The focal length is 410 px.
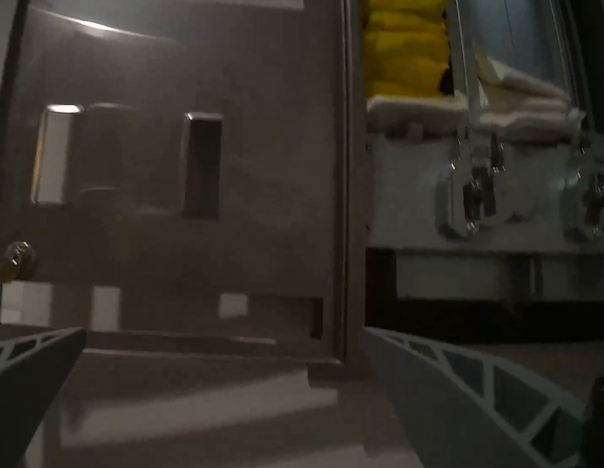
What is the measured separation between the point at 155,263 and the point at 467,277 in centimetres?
26.9

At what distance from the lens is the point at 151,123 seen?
1.084ft

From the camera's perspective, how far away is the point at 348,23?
36.8 cm

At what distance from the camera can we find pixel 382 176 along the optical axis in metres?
0.37

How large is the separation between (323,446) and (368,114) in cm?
29.9

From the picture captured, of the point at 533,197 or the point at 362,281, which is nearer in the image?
the point at 362,281

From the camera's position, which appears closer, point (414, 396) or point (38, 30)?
point (414, 396)

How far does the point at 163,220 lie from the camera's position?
325 millimetres

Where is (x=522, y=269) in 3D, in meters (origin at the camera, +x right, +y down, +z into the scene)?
(0.199, 0.032, 0.384)

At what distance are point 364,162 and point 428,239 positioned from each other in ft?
0.28

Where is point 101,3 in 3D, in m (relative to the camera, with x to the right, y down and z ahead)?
(-0.177, -0.212, 0.330)

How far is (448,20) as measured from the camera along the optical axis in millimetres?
406

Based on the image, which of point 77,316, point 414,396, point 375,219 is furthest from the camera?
point 375,219

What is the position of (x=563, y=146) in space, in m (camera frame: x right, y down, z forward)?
(0.248, -0.081, 0.392)

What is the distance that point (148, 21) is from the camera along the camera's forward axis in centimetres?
33.9

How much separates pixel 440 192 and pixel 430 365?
1.014 feet

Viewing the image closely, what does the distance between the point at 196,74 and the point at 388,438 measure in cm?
37.1

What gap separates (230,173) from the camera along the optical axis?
342 millimetres

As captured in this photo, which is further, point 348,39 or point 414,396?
point 348,39

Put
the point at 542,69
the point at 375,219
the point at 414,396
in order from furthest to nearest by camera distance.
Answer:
the point at 542,69 → the point at 375,219 → the point at 414,396

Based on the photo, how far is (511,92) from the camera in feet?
1.27

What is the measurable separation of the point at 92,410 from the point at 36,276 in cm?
14.6

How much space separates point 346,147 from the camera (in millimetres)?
360
